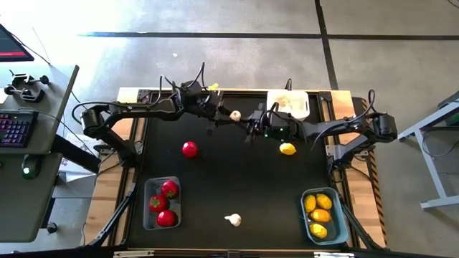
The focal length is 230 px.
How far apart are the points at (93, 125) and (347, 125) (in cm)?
76.5
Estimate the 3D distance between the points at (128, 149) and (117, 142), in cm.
8.2
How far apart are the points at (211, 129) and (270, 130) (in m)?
0.210
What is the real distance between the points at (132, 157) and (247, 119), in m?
0.490
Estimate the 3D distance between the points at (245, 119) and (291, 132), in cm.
18.2
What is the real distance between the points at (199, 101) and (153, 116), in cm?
17.0
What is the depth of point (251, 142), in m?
0.797
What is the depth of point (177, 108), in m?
0.811
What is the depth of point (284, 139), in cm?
80.5
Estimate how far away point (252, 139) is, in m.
0.801
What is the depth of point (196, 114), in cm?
84.2
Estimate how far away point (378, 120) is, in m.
0.700
